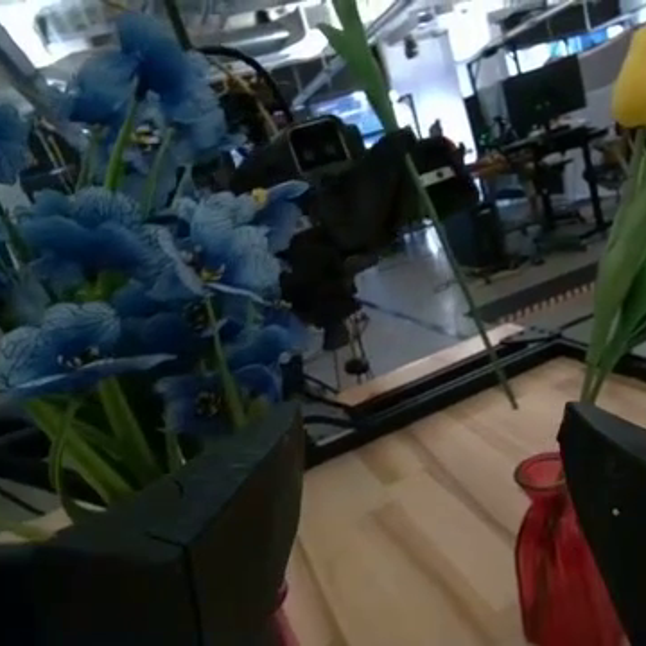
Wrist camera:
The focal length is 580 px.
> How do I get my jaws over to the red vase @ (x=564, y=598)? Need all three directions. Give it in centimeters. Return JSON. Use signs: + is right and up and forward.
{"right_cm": 8.8, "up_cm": -19.6, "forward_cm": 15.0}
